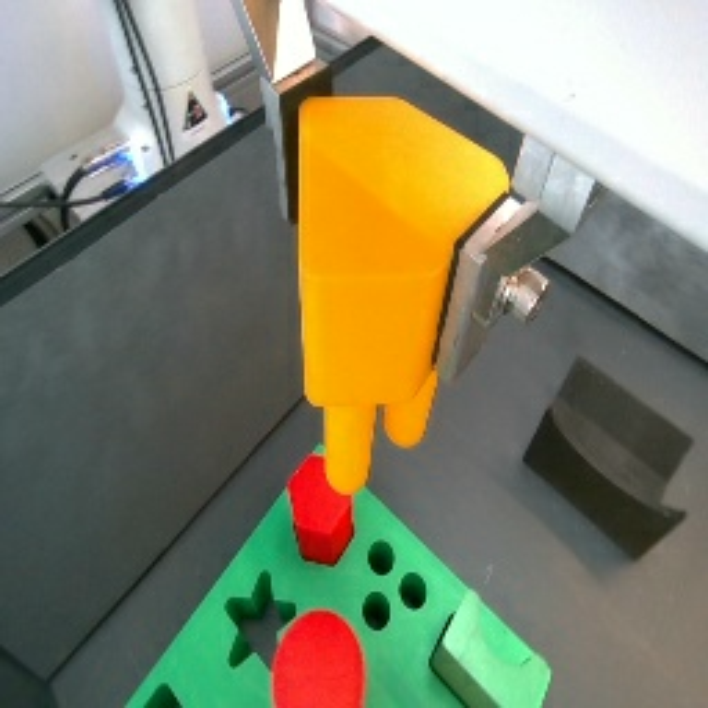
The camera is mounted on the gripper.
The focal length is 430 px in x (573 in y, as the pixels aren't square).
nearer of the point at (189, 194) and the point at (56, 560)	the point at (56, 560)
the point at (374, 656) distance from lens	32.1 cm
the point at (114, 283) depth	38.0 cm
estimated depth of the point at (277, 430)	47.1 cm
